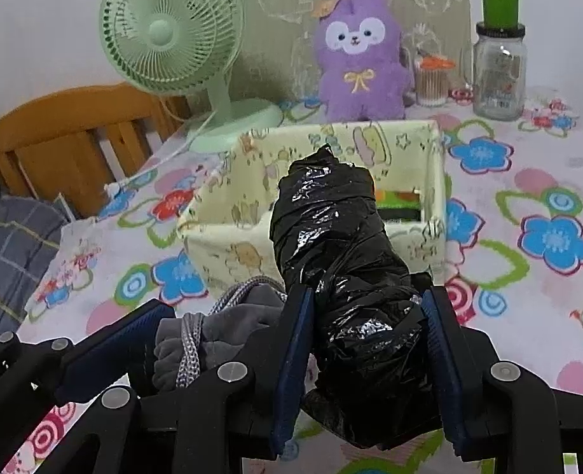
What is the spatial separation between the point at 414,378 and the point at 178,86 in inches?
20.81

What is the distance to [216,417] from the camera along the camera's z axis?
0.233 ft

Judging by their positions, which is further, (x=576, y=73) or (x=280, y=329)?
(x=576, y=73)

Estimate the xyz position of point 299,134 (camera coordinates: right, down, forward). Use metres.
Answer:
(0.006, -0.100, 0.376)

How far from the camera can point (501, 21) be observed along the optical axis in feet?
1.339

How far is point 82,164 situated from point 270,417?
104.2 centimetres

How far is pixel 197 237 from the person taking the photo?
28.3cm

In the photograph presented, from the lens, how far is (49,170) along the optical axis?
974 mm

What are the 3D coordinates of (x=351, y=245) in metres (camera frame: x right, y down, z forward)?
(0.020, 0.003, 0.134)

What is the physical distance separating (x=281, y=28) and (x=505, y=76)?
0.394 m

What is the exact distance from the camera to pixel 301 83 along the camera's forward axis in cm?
68.7

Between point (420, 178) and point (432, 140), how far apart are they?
0.062 meters

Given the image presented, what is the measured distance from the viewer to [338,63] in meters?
0.534

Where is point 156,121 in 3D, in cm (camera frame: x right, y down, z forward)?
(-29.4, -23.3, 76.8)

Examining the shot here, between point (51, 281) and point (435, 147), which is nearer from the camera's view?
point (435, 147)

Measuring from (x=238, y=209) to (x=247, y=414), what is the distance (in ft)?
1.000

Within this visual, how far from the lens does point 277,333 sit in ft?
0.326

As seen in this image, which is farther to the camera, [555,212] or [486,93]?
[486,93]

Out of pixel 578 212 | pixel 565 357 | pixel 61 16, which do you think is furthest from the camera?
pixel 61 16

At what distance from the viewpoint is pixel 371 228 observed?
139 millimetres

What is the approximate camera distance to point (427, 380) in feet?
0.333

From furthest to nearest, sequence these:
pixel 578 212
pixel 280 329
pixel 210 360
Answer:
pixel 578 212
pixel 210 360
pixel 280 329

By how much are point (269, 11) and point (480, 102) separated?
396 millimetres
